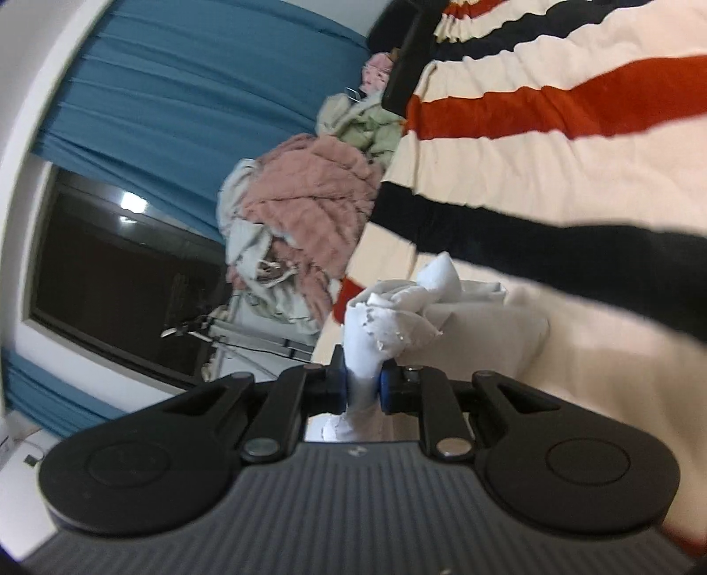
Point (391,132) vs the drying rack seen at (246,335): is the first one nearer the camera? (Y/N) Y
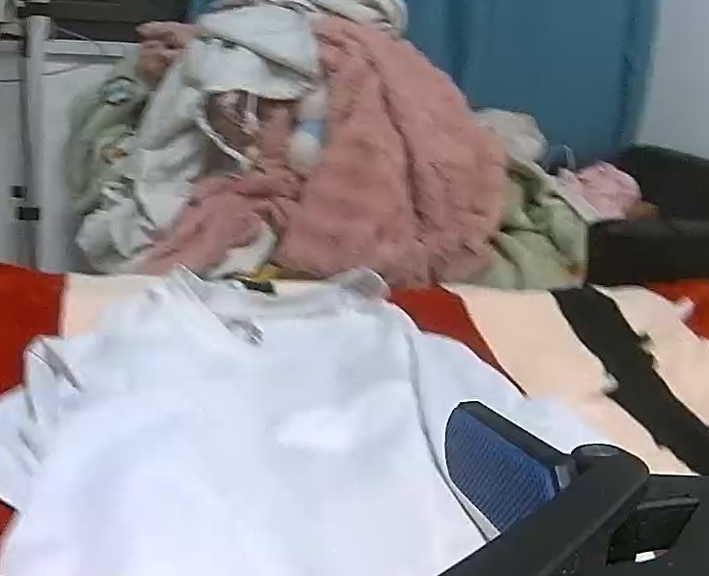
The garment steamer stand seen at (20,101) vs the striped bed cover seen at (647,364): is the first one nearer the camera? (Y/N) N
